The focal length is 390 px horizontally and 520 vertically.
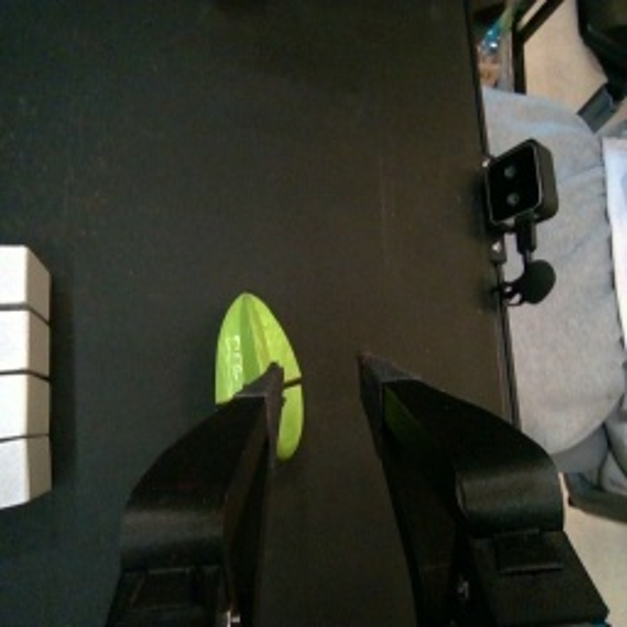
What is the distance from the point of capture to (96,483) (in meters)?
0.219

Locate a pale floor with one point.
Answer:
(586, 549)

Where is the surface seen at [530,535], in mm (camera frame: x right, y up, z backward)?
(40, -31, -71)

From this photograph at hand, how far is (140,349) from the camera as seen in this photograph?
0.781 feet

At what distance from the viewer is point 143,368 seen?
23.7 centimetres

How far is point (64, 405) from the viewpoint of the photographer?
22.0cm

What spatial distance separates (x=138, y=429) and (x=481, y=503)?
212 mm

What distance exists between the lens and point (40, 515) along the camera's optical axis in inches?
8.21

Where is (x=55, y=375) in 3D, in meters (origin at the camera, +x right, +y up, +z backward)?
(-0.150, -0.026, -0.220)

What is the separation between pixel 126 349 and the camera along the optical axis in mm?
235

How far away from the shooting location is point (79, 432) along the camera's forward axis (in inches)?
8.67

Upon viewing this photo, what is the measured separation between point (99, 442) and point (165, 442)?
3.6cm

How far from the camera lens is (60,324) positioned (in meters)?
0.225

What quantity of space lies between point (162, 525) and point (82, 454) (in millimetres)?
186

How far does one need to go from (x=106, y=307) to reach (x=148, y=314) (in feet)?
0.079
